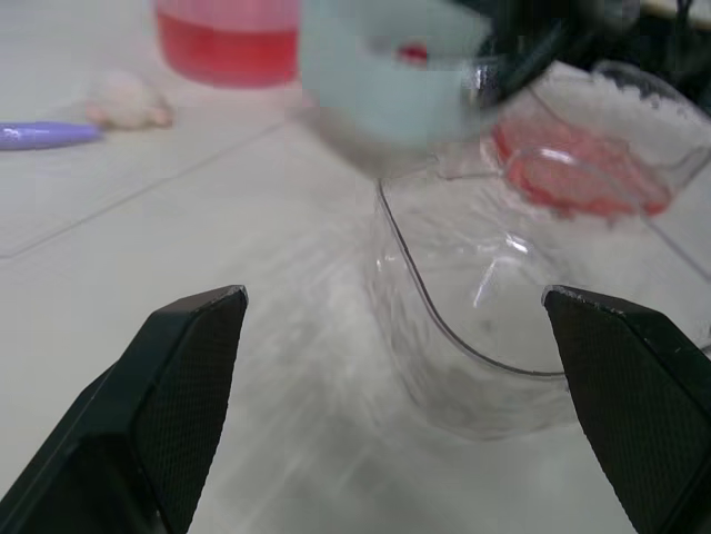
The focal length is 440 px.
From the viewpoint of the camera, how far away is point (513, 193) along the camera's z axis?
0.366 m

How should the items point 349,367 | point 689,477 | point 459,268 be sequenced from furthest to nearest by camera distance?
point 459,268, point 349,367, point 689,477

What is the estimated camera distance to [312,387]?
220 millimetres

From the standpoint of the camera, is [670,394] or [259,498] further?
[259,498]

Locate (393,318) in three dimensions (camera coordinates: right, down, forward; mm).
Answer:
(21, 31, 257)

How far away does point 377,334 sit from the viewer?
0.248 meters

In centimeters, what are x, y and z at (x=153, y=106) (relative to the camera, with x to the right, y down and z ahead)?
(-16.7, -13.0, 35.7)

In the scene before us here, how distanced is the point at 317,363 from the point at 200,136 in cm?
23.6

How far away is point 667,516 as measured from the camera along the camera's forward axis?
2.44 inches

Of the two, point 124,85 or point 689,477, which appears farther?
point 124,85

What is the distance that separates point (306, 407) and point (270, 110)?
0.298m

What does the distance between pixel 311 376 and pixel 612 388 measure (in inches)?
6.56

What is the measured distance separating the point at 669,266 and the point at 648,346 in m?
0.325

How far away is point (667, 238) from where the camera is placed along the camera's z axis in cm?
35.4

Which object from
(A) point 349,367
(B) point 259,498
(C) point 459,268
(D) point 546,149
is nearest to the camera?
(B) point 259,498

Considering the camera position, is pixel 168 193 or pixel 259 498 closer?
pixel 259 498

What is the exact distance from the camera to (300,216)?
1.015 feet

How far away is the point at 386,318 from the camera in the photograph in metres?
0.256

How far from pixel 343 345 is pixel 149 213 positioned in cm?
16.1

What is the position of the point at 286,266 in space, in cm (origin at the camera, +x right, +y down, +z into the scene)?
(-4.5, 0.0, 27.4)

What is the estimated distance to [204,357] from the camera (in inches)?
2.95

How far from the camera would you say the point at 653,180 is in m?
0.344

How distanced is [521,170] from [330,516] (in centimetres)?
29.9
